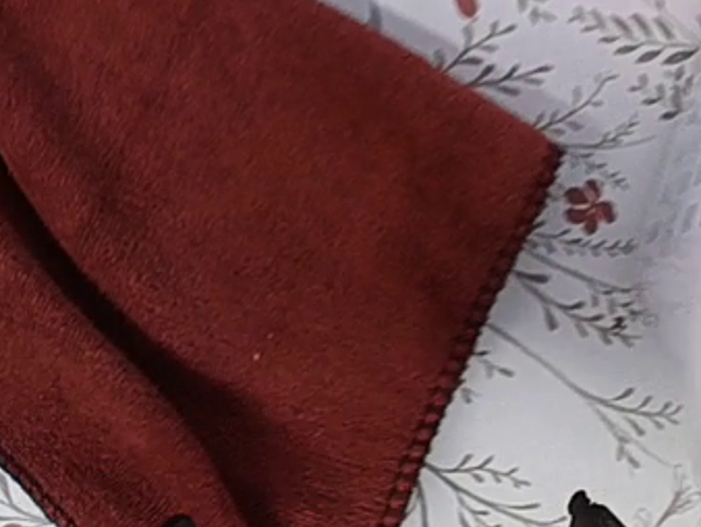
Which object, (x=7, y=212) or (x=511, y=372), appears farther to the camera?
(x=511, y=372)

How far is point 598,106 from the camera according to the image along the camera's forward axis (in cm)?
17.9

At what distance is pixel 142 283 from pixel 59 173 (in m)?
0.033

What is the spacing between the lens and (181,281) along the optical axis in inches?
6.48

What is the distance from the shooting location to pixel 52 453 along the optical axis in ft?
0.532

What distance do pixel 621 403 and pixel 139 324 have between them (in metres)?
0.127

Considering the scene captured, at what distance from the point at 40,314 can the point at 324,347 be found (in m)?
0.068

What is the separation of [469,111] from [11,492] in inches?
6.11

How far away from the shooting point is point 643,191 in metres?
0.181

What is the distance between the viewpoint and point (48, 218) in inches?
6.23

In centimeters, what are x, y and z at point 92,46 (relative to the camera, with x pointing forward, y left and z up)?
(16.1, 6.4, 5.2)

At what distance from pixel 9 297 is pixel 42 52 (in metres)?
0.060

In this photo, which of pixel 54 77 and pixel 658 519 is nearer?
pixel 54 77

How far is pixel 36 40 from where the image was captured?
15.8 centimetres

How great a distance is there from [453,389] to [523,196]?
0.050 m

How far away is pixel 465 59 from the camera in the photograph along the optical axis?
175mm

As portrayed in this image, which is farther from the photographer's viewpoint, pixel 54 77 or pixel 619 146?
pixel 619 146

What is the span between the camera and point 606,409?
18.2cm

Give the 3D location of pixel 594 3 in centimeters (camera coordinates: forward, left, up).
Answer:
(17.8, -6.8, 7.1)

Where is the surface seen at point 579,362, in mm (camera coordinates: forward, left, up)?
(181, -61, -27)

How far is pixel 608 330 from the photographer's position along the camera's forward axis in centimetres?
18.1
